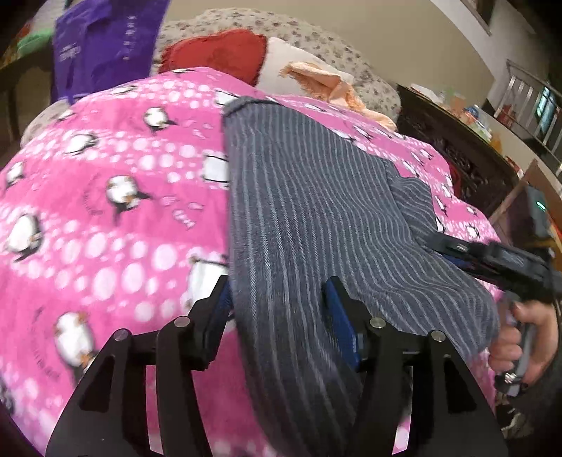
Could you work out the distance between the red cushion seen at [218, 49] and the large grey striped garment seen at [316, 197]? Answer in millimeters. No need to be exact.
788

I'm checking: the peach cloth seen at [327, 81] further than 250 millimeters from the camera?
Yep

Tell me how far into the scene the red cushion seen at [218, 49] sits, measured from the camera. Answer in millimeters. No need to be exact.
564

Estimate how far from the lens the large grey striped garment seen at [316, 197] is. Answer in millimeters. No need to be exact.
167

